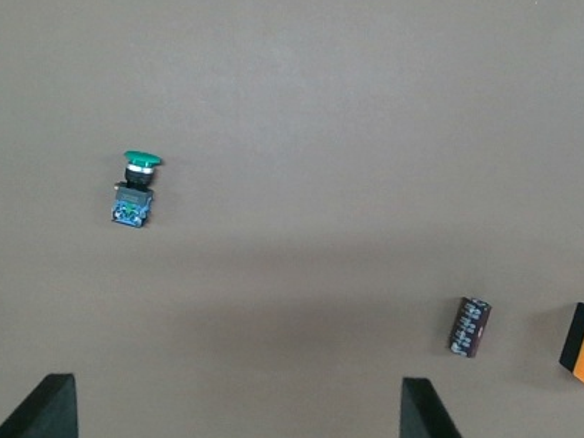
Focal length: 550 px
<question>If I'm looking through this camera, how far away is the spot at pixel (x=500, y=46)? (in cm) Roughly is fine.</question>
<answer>about 61cm</answer>
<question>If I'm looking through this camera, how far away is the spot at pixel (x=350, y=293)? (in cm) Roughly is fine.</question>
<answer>about 64cm</answer>
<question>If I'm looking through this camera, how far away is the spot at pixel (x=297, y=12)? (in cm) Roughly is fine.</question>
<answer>about 60cm</answer>
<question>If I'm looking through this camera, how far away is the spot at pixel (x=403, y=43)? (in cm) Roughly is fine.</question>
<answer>about 60cm</answer>
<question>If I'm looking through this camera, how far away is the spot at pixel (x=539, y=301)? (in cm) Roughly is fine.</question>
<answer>about 64cm</answer>
